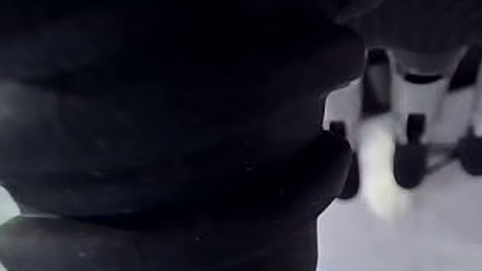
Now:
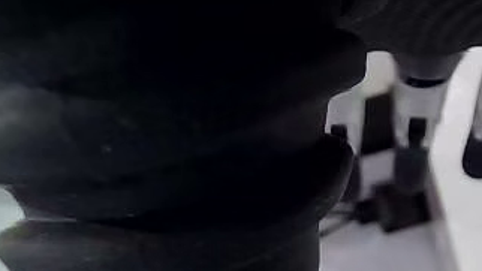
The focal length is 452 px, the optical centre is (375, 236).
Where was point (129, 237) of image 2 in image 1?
on the gripper
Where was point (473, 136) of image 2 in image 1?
on the gripper
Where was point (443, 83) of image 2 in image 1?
on the gripper
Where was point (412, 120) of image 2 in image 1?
on the gripper
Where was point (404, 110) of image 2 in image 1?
on the gripper
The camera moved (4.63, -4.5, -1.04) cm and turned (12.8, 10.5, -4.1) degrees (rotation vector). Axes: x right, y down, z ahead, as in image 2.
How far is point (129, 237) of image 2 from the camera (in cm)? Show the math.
Match in image 1: it moves with the camera, so can't triangulate
Depth ≈ 5.2 cm
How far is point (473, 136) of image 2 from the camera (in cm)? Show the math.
Match in image 1: it moves with the camera, so can't triangulate
Depth ≈ 19.5 cm
